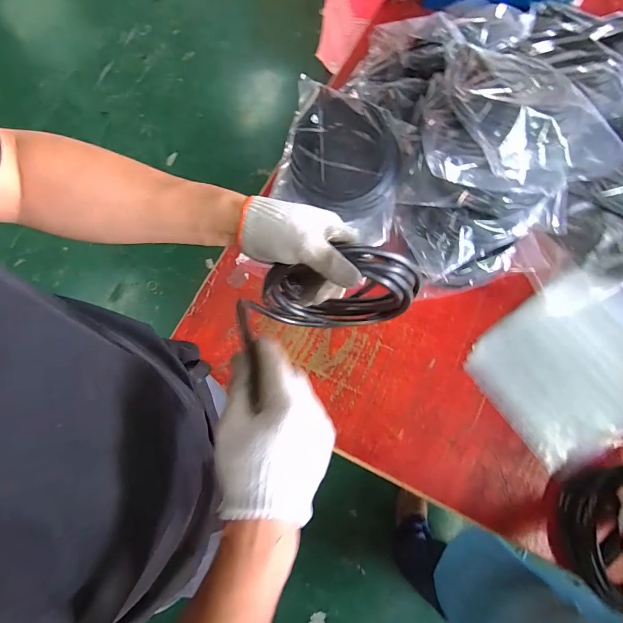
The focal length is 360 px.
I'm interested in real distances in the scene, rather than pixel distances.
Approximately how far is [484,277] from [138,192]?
2.181 feet

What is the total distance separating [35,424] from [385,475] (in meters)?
0.57

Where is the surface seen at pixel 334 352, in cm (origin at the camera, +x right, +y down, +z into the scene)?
(4.7, 8.2, 72.6)

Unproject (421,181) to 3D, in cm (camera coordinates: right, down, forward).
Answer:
(21.7, -25.5, 71.2)

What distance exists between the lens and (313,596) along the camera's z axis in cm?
125.2

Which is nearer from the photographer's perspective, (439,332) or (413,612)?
(439,332)

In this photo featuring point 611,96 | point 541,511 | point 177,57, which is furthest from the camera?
point 177,57

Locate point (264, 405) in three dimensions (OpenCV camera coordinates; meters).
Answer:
(-0.037, 0.075, 0.287)

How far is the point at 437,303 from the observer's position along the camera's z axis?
2.487 ft

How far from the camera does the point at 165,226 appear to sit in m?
0.38

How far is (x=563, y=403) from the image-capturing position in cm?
66.2

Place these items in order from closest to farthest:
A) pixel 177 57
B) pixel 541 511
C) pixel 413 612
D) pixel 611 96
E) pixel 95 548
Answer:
pixel 95 548, pixel 541 511, pixel 611 96, pixel 413 612, pixel 177 57

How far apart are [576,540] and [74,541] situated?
0.74 metres

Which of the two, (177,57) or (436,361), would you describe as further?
(177,57)

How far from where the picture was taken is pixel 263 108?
6.373 feet

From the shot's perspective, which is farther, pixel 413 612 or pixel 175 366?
pixel 413 612

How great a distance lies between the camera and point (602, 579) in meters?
0.56

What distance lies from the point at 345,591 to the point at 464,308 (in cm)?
109.3

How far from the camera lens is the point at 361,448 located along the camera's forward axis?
2.170 ft

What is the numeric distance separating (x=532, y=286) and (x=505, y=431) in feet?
0.98

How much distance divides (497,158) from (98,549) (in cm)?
68.0

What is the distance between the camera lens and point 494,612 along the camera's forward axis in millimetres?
613

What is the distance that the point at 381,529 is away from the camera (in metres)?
1.23
